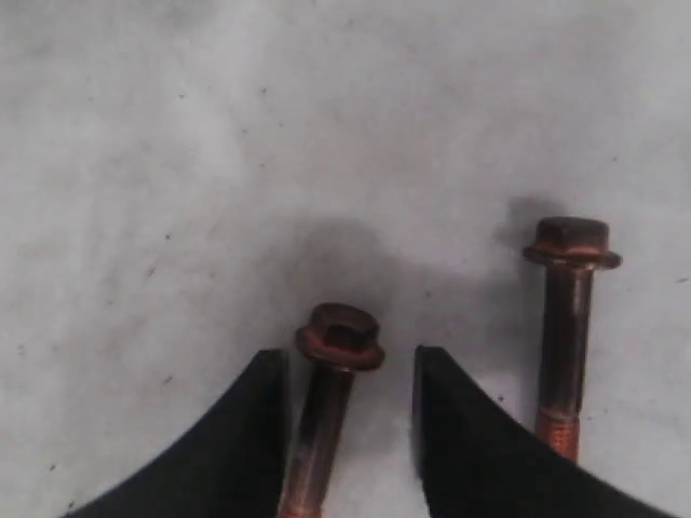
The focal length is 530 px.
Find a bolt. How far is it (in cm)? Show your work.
Position in the image: (572, 245)
Endpoints: (536, 416), (581, 218)
Span in pixels = sqrt((581 - 536)**2 + (416 - 218)**2) = 203 px
Actual span ~ 4.9 cm
Depth = focal length * actual span / span in pixels = 530 * 4.9 / 203 = 12.8 cm
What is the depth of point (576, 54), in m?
0.129
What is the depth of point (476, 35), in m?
0.127
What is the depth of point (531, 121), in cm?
12.9
